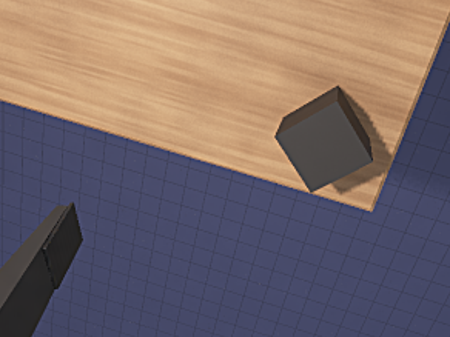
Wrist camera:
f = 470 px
Given the gripper's current pointing direction, how far ahead of the fingertips is the block @ (324, 140)?
Approximately 8.2cm
Given the gripper's current pointing direction, how far ahead of the fingertips is point (347, 22)?
Approximately 11.6cm
Given the gripper's current pointing direction, how far ahead of the fingertips is point (347, 36)?
Approximately 11.5cm
is the gripper right of the block @ (324, 140)
Write 1 for yes and 0 for no.
0
Is point (347, 22) higher or lower than the gripper's aim point in the wrist camera, and by what distance?
Up by 2.2cm
Whether point (347, 36) is to the gripper's right. Write 1 for yes and 0 for no.
1
Is point (347, 22) positioned to the left or right of the gripper in this frame?
Right
Homework: in the wrist camera image, how far above or below the gripper axis is point (347, 36)?
Up by 1.6cm
